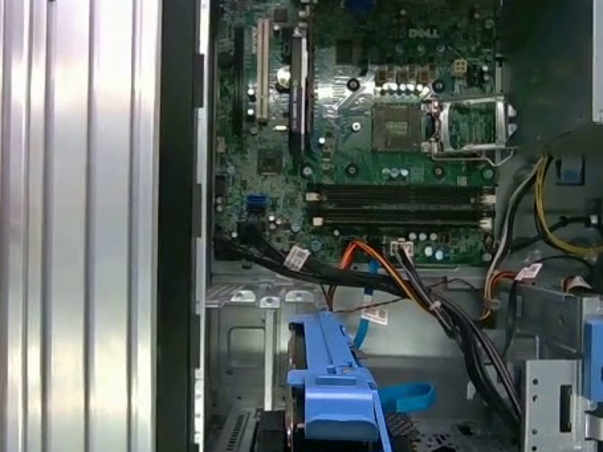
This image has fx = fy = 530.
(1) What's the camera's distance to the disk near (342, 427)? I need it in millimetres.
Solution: 126 millimeters.
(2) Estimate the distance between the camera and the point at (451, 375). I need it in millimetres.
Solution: 474 millimeters.
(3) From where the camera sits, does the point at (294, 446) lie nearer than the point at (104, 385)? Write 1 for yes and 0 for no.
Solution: 1
